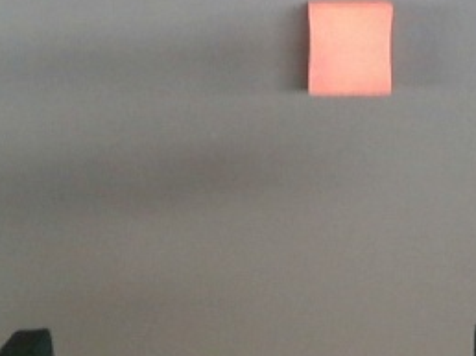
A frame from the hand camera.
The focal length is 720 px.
### Tell me the distance from the viewpoint to the orange block. In cm, please. Number only.
52.8

### check: width of the orange block < 2.4 cm?
no

